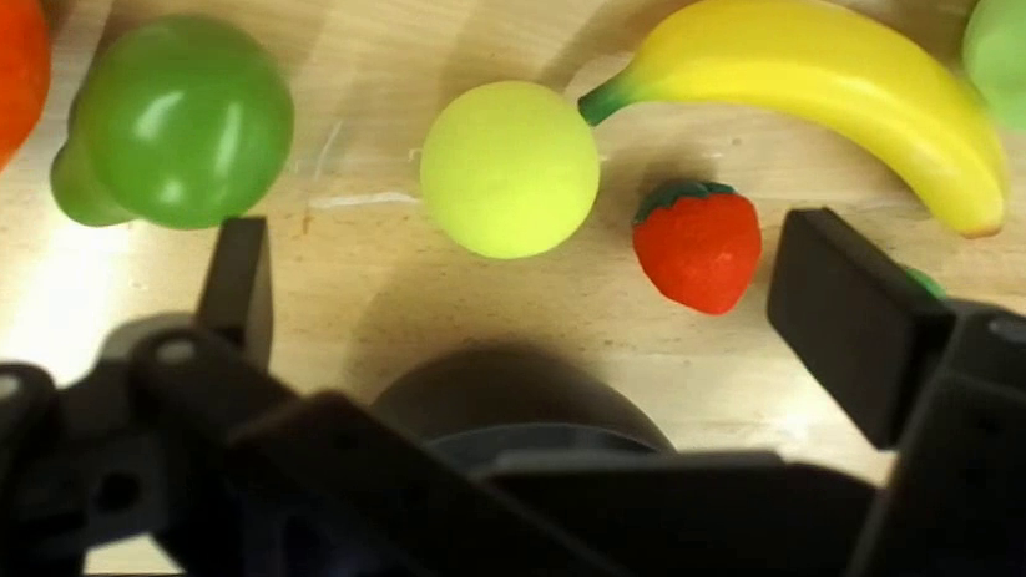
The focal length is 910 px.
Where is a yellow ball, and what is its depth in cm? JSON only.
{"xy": [506, 152], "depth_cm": 28.5}
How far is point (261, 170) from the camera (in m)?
0.277
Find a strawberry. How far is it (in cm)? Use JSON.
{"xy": [695, 229], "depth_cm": 32.4}
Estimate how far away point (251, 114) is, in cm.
26.6
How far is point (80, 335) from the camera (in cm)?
37.3
